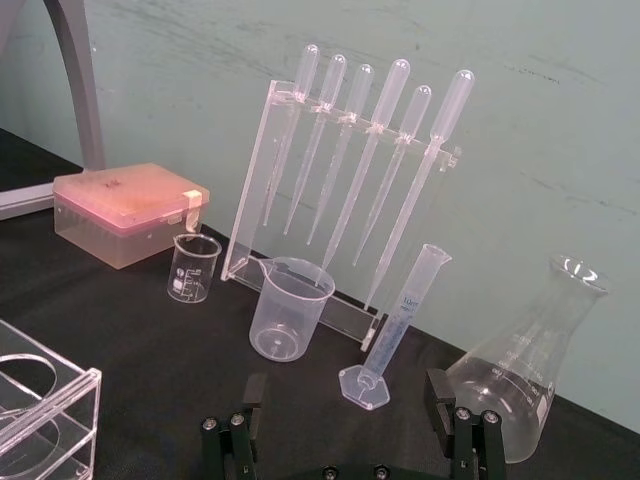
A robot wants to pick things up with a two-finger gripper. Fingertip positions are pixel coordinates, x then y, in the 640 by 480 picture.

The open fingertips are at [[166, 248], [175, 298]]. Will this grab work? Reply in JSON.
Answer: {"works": true}

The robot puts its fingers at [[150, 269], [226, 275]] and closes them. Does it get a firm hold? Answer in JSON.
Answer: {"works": false, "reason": "blocked"}

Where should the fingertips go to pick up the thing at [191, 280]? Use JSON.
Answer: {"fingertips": [[171, 250], [213, 296]]}

